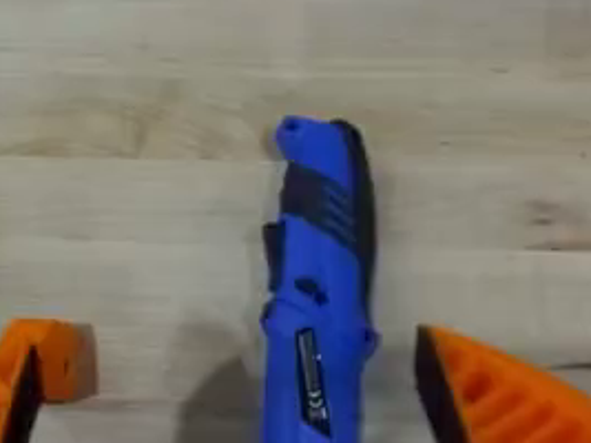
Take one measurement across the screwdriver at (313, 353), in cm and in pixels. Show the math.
Physical span ≈ 5.1 cm
Edges: (266, 353), (372, 353)
Span in pixels = 372 - 266 = 106 px
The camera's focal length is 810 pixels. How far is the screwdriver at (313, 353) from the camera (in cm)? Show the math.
Distance from the camera = focal length × physical span / span in pixels = 810 × 5.1 / 106 = 39.0 cm
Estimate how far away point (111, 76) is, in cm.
44.5
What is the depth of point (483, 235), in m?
0.418
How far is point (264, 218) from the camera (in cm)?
42.8
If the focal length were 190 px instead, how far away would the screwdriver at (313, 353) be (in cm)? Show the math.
Distance from the camera = focal length × physical span / span in pixels = 190 × 5.1 / 106 = 9.1 cm
